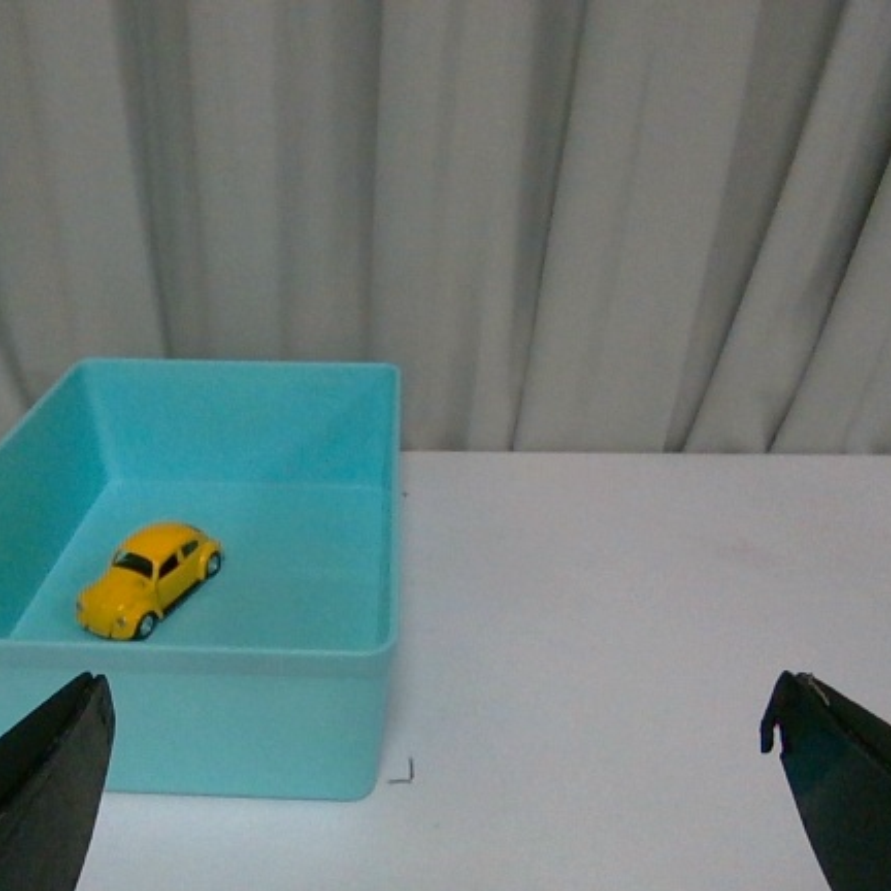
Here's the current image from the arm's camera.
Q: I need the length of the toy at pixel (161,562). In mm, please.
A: I'd put the toy at pixel (161,562) at 89 millimetres.
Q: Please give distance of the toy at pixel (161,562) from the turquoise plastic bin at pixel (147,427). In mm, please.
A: That's roughly 164 millimetres.
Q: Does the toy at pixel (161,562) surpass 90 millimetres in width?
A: Nope
